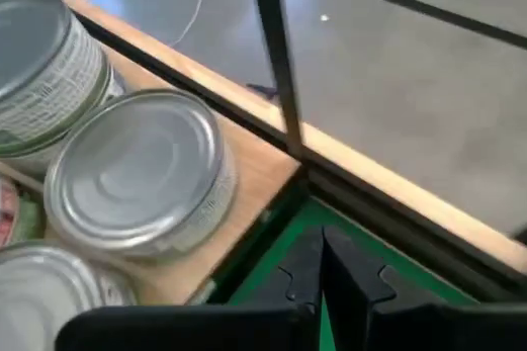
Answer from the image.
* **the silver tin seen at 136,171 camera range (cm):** 15.1
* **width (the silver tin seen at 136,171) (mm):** 83
